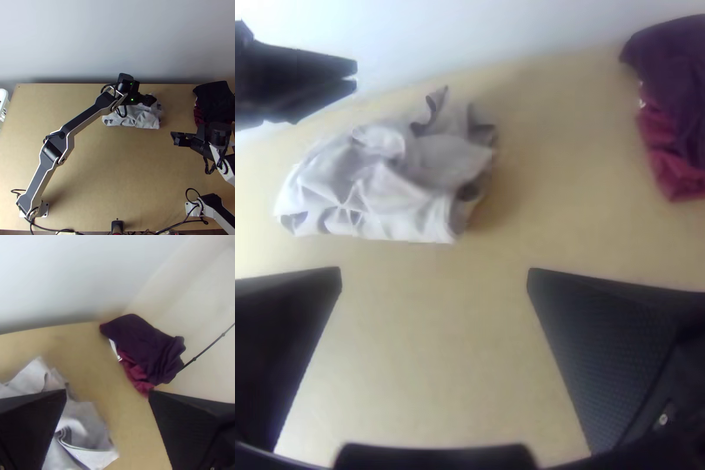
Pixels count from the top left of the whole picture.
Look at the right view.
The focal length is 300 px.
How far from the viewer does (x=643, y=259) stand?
0.239m

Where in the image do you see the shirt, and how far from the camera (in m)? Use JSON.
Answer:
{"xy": [388, 178], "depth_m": 0.278}

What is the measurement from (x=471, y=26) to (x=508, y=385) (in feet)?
1.820

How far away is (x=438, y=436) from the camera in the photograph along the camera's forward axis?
223 millimetres

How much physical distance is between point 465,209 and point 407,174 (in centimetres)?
6.6

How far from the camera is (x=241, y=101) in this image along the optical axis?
0.162 meters

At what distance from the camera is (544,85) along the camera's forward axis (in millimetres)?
372

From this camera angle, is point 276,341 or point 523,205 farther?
point 523,205

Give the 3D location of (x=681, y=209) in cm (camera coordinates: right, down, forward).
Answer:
(21.2, -1.8, 24.3)

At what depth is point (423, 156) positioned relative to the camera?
301 millimetres

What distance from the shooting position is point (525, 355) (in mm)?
239

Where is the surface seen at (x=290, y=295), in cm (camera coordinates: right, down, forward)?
(-4.8, 1.8, 7.0)

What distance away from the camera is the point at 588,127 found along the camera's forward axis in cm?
31.8

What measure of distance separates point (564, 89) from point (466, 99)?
0.472 ft

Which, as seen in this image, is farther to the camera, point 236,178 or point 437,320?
point 236,178

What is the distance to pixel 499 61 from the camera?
51.9 cm

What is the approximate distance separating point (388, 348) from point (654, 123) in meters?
0.353

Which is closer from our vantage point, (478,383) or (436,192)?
(478,383)
